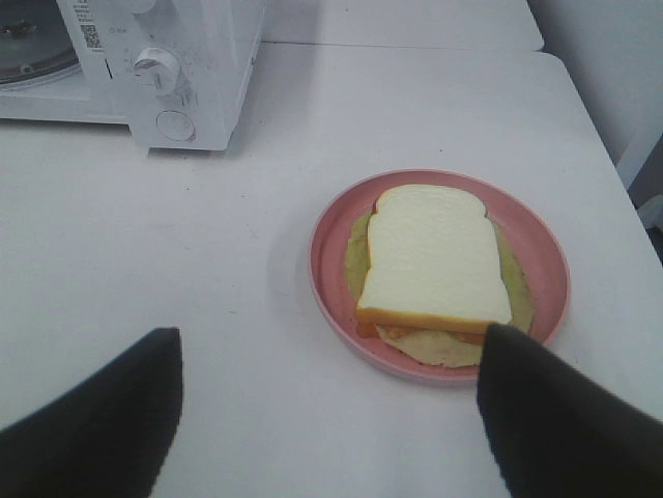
Q: How far is the spot at pixel 583,68 from me, looking through this camera in centimetres? Leave out the unit.
A: 67.2
Q: Is the round pink plate @ 332,280 at less than 30 centimetres from the camera? Return a boolean.
A: false
Q: Would you say the sandwich @ 435,265 is behind the spot at pixel 380,85, depth-wise, from the camera's view? Return a boolean.
A: false
Q: How far into the scene is the spot at pixel 25,331, counting from the camera in centimetres? Leave out the unit.
A: 40.4
Q: How far from the camera would you say the spot at pixel 409,34 is in centimetres? Leave out the unit.
A: 72.1
Q: How far back from the lens is the spot at pixel 126,76 in centimetres? Leave out the unit.
A: 46.6
